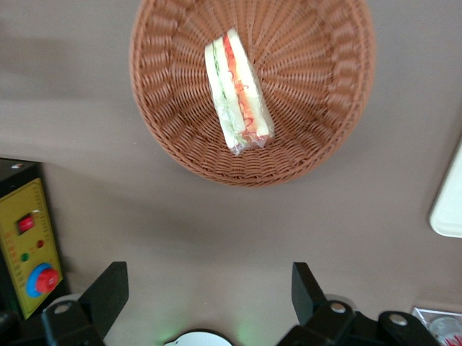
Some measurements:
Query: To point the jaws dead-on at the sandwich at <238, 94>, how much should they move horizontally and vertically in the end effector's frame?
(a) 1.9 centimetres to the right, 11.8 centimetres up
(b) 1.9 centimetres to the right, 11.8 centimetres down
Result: a
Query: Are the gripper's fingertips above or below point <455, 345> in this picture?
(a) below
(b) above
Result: b
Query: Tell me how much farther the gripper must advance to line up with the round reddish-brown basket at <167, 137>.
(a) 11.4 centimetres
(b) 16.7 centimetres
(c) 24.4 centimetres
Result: c
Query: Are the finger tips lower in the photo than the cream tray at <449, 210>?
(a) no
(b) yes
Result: b
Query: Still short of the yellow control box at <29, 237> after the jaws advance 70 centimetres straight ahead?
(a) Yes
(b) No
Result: b
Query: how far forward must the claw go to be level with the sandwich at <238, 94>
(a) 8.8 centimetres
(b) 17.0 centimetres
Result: b
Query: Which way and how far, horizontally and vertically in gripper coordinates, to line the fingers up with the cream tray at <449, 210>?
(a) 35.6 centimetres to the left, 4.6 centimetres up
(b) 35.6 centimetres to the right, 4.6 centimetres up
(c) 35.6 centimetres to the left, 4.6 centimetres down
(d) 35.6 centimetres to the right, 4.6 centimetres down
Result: d
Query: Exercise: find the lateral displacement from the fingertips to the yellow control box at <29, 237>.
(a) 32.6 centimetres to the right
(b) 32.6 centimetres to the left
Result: b
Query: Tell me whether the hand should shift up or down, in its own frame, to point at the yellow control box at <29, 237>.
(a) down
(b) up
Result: a
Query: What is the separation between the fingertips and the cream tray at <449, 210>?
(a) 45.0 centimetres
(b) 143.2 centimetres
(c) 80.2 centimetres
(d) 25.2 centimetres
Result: a
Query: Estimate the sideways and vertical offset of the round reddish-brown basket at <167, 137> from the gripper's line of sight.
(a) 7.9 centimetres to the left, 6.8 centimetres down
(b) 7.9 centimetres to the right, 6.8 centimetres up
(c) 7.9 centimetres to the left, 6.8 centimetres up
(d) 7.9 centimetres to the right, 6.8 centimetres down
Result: c
